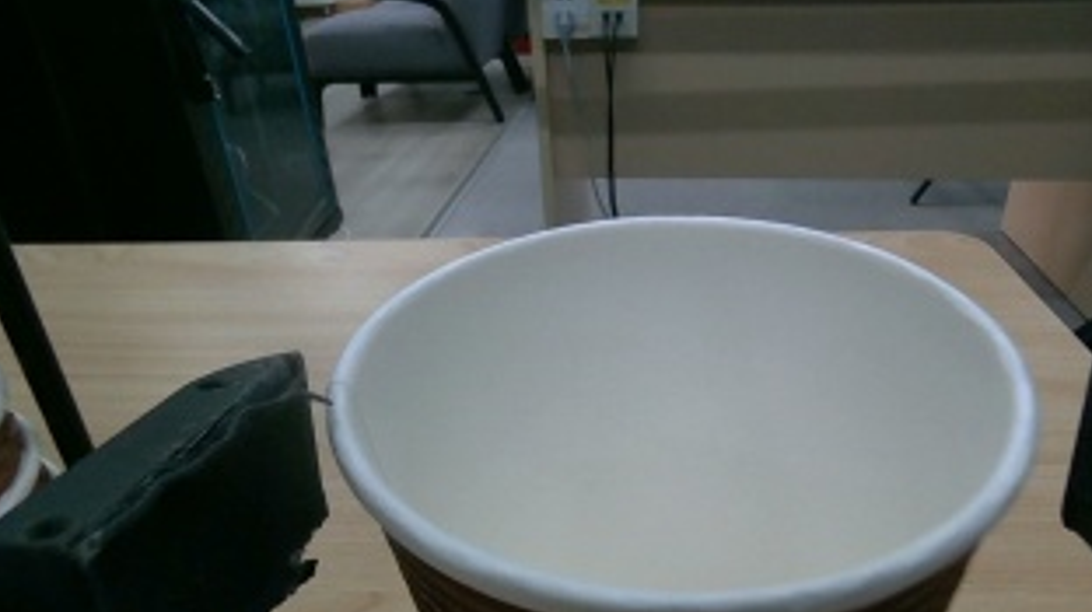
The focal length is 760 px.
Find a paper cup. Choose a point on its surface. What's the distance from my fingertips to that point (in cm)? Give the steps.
Where the fingertips would meet: pixel (688, 379), depth ≈ 11.2 cm
Paper cup: pixel (677, 442), depth ≈ 14.4 cm
Forward = object depth − fingertip depth = 14.4 − 11.2 = 3.2 cm
Right of the fingertips ≈ 0.0 cm
Down from the fingertips ≈ 1.4 cm
Distance = √(forward² + right² + down²) = √(3.2² + 0.0² + 1.4²) = 3.5 cm
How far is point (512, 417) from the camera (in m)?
0.130
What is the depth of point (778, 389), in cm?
13.7
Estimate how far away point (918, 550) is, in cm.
7.0
